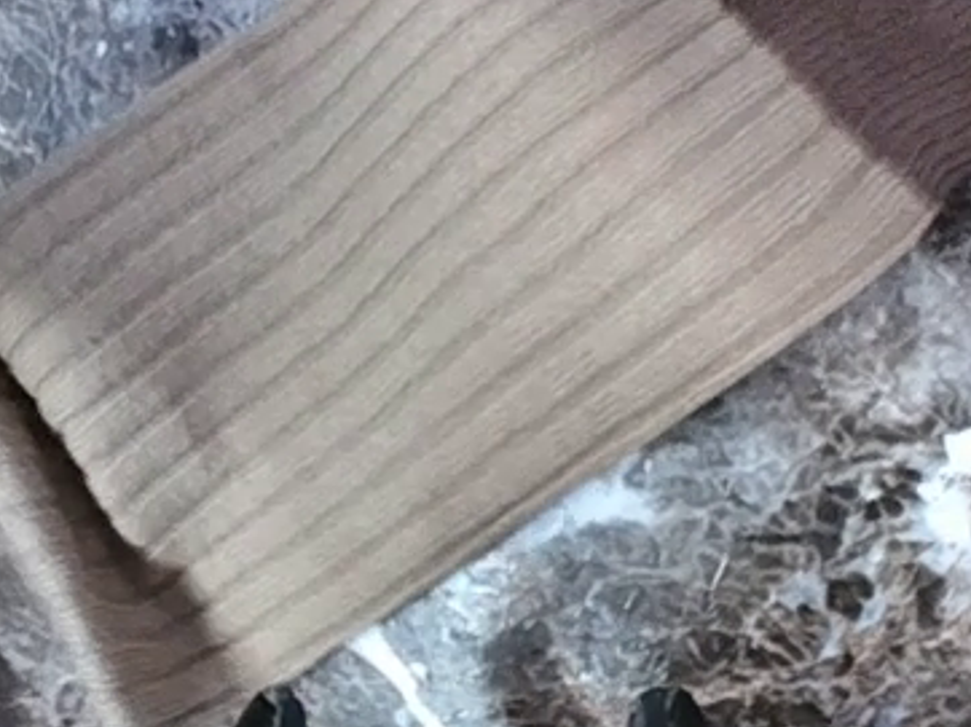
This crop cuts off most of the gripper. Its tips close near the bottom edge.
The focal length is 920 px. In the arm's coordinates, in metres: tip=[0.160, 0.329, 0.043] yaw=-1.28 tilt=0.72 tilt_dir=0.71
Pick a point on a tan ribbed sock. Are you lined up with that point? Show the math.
Tan ribbed sock: pixel (634, 95)
Where the gripper would land, going straight down: (569, 638)
Offset right in the picture ≈ 0.012 m
Offset up in the picture ≈ 0.066 m
Picture right, in the arm's axes = (cos(yaw), sin(yaw)) = (cos(-1.28), sin(-1.28)) = (0.287, -0.958)
Picture up, in the arm's axes = (-sin(yaw), cos(yaw)) = (0.958, 0.287)
Move = offset right * picture right + offset up * picture up = 0.012 * (0.287, -0.958) + 0.066 * (0.958, 0.287) = (0.067, 0.007) m
New position = tip + move = (0.160, 0.329) + (0.067, 0.007) = (0.227, 0.336) m
Length of the move = sqrt(0.067^2 + 0.007^2) = 0.067 m
Lined up (within 0.02 m)? 0.067 >= 0.02, so no
